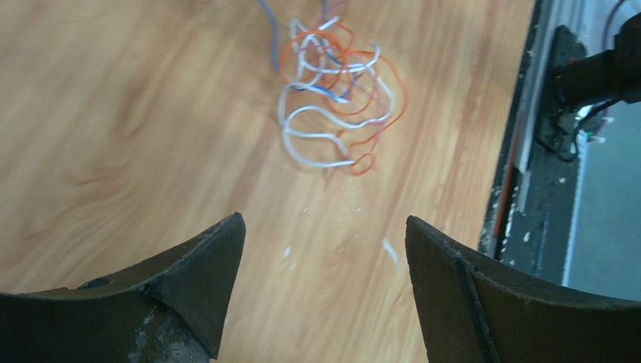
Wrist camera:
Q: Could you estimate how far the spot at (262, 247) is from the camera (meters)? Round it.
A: Roughly 0.26m from the viewpoint.
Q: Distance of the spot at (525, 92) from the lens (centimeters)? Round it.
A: Looks like 44cm.
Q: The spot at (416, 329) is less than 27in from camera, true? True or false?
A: True
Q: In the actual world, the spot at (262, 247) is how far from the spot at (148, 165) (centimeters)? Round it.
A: Close to 10cm.
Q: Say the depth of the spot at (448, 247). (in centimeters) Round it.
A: The spot at (448, 247) sits about 10cm away.
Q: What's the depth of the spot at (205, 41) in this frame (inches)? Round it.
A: About 10in.
